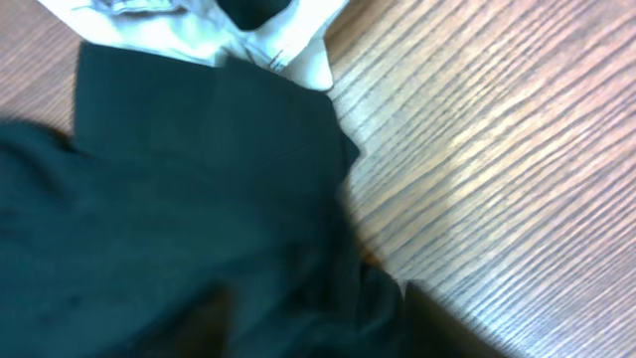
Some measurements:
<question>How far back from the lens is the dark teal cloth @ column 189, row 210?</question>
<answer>20.3cm</answer>
